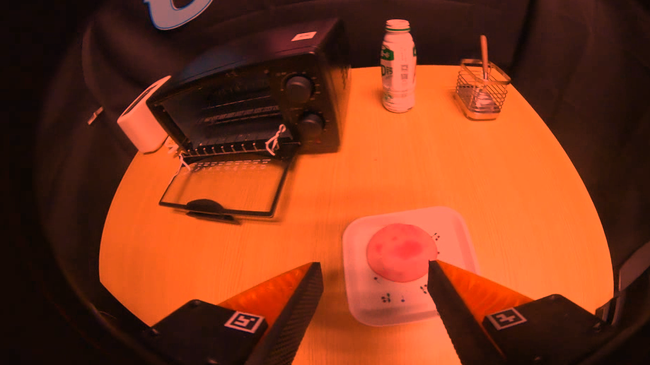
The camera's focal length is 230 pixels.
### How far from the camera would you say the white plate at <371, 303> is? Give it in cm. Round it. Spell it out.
Twenty-three centimetres.

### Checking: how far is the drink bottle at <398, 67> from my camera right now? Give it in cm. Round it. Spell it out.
Thirty-three centimetres.

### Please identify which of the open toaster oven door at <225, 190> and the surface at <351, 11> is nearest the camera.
The open toaster oven door at <225, 190>.

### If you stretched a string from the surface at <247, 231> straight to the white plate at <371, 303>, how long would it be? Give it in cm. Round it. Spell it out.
Twenty-one centimetres.

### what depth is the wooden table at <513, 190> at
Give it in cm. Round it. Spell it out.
Twenty-five centimetres.

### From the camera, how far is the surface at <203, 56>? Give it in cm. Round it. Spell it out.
Thirty-five centimetres.

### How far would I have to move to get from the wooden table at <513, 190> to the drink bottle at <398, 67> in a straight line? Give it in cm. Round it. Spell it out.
Twenty-nine centimetres.

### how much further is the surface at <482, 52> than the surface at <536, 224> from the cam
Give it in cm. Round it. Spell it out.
Nine centimetres.

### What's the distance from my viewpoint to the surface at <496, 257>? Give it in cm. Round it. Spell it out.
Twenty-one centimetres.

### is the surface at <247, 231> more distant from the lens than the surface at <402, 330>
Yes.

